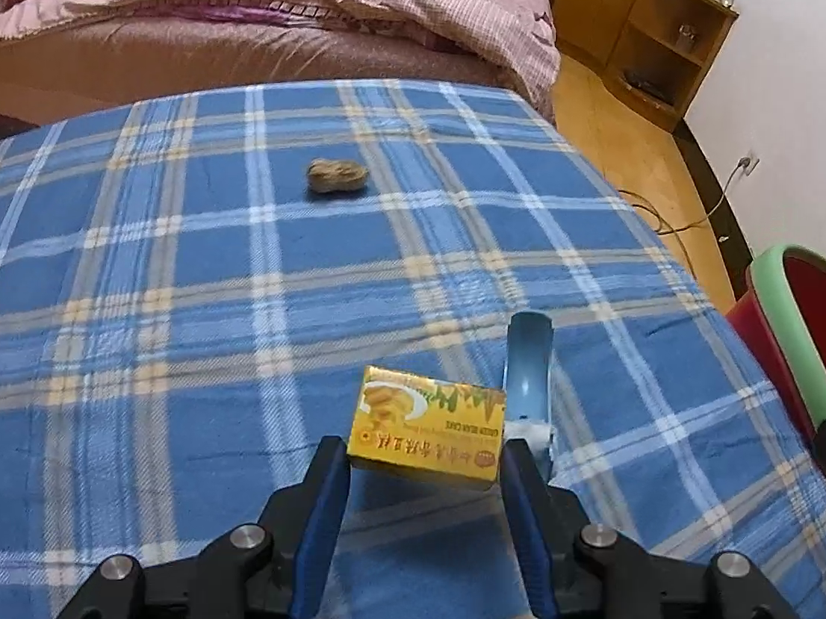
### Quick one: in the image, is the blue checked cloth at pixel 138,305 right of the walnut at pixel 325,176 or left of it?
left

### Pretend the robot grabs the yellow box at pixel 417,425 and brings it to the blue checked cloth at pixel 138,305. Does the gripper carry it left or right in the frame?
left

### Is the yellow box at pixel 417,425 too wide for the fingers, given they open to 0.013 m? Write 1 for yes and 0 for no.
1

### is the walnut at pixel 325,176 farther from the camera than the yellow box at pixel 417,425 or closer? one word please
farther

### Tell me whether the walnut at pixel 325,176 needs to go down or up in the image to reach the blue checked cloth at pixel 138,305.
down

